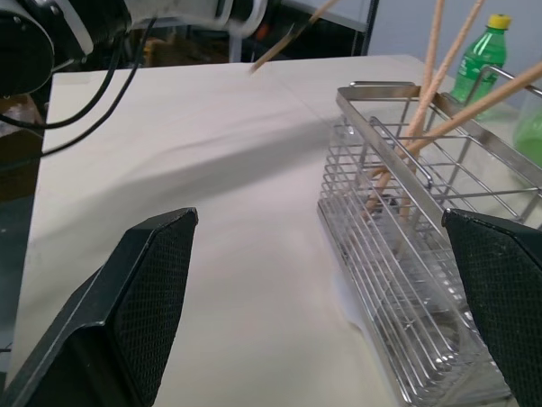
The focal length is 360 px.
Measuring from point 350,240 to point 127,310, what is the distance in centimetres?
25.5

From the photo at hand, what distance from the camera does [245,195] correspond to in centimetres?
39.2

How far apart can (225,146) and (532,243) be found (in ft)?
1.397

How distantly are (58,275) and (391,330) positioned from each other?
272 mm

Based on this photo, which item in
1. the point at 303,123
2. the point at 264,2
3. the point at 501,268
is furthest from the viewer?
the point at 303,123

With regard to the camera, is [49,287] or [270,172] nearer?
[49,287]

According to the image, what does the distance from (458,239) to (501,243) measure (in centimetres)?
1.9

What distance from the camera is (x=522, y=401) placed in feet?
0.224

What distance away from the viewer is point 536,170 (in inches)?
7.64

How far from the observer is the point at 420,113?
10.54 inches

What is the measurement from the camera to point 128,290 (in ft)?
0.200

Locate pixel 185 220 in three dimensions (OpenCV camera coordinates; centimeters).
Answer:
(-2.2, 0.4, 9.3)

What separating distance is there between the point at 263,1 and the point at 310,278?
256 millimetres

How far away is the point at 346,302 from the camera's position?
290mm

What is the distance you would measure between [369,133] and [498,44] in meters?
0.430

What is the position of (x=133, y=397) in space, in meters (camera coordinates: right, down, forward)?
(-0.025, 0.035, 0.063)

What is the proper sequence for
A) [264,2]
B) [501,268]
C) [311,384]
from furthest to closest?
[264,2], [311,384], [501,268]

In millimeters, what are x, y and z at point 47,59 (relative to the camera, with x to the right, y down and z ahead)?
(-151, -97, 234)

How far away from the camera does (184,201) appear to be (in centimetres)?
37.7

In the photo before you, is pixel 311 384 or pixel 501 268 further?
pixel 311 384

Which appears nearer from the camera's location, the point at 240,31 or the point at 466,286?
the point at 466,286

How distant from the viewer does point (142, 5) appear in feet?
0.887

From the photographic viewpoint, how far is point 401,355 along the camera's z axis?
24.2cm
